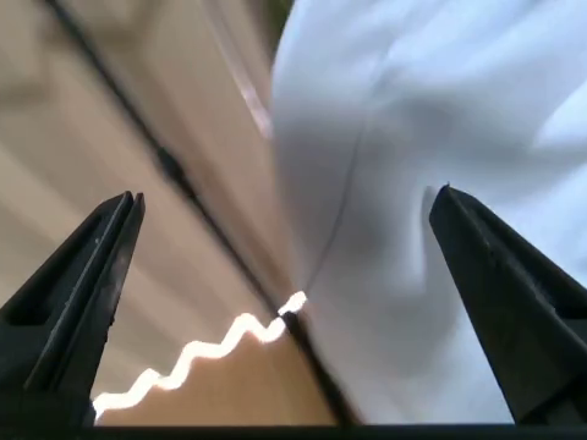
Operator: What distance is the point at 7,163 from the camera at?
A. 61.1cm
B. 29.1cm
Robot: A
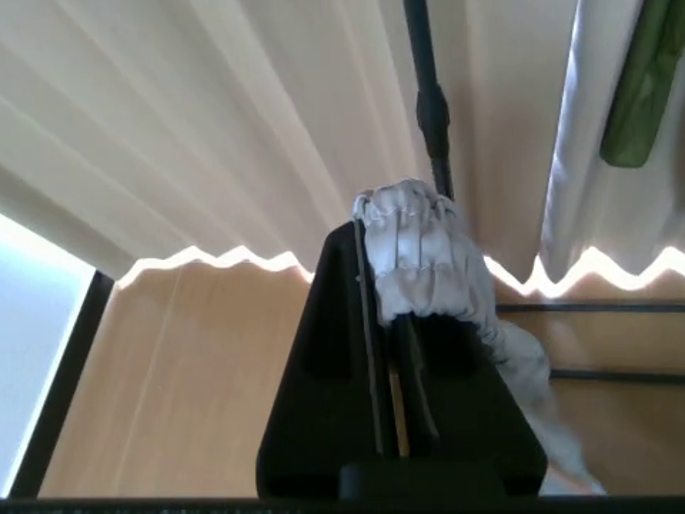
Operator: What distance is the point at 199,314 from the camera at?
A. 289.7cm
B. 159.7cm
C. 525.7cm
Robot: B
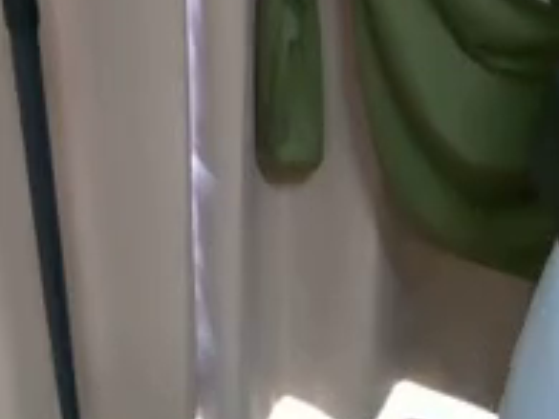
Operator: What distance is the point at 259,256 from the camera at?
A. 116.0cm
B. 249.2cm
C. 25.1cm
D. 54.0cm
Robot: A
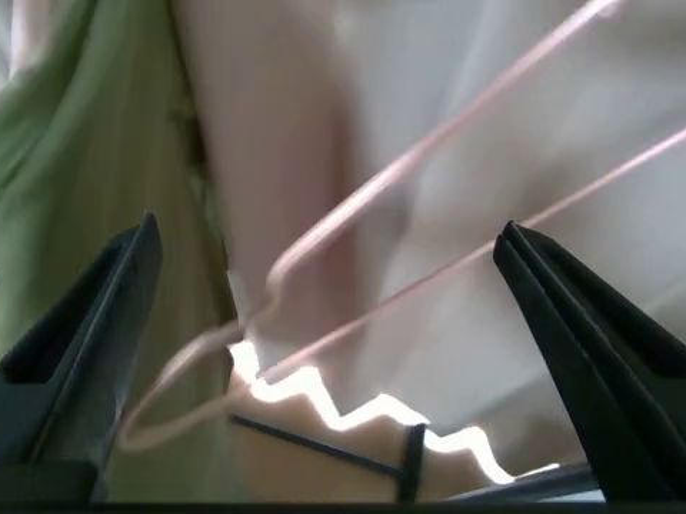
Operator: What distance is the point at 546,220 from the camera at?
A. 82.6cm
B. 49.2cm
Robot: B
